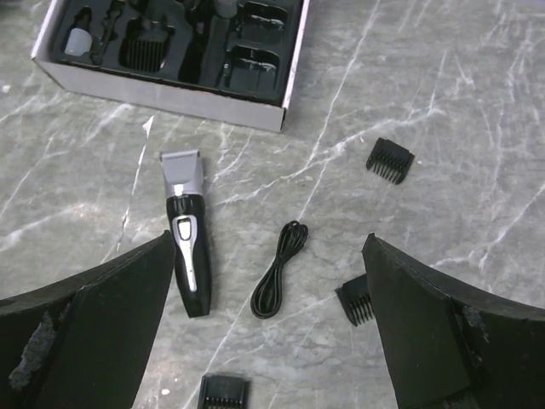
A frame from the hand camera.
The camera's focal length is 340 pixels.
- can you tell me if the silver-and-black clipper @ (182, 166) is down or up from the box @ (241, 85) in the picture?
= down
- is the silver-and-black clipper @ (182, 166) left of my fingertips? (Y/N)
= Y
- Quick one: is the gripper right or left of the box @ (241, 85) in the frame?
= right
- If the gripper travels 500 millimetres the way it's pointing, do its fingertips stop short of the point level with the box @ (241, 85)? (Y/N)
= N
